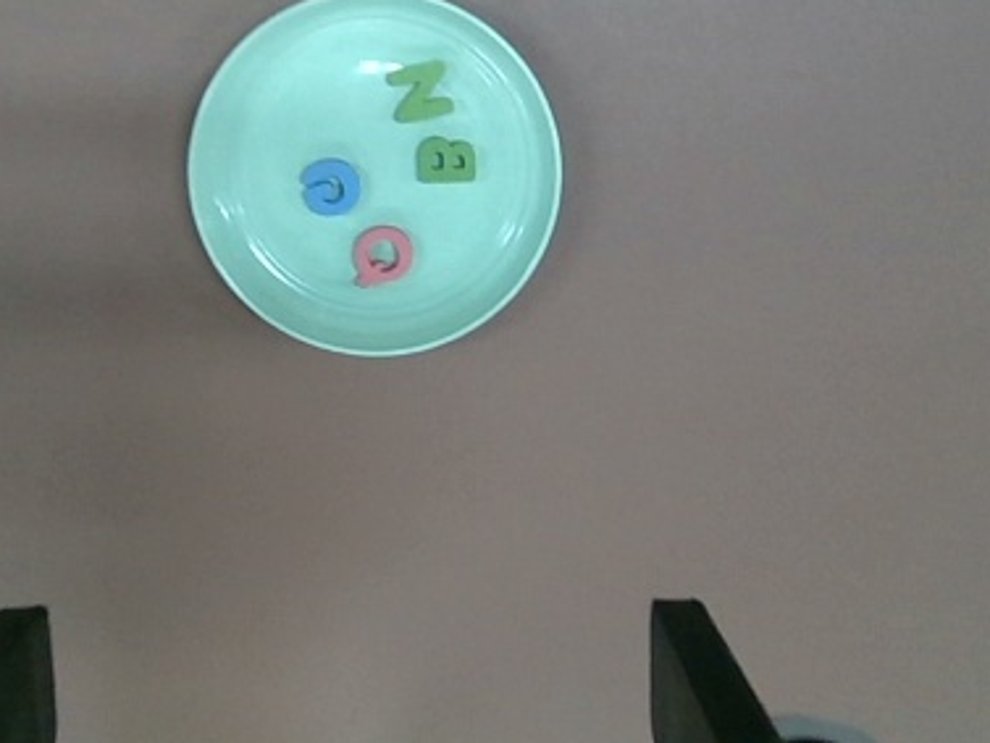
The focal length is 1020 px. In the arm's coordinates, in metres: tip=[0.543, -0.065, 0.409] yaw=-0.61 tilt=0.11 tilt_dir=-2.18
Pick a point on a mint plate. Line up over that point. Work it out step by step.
Mint plate: at (266, 261)
Spot straight below the gripper: (390, 193)
Offset right in the picture ≈ -0.070 m
Offset up in the picture ≈ -0.036 m
Picture right, in the arm's axes = (cos(yaw), sin(yaw)) = (cos(-0.61), sin(-0.61)) = (0.820, -0.573)
Picture up, in the arm's axes = (-sin(yaw), cos(yaw)) = (0.573, 0.820)
Move = offset right × picture right + offset up × picture up = -0.070 × (0.820, -0.573) + (-0.036) × (0.573, 0.820) = (-0.078, 0.011) m
New position = tip + move = (0.543, -0.065) + (-0.078, 0.011) = (0.465, -0.054) m
Length of the move = √((-0.078)² + 0.011²) = 0.079 m
Lined up before the move (within 0.02 m)? 0.079 ≥ 0.02, so no
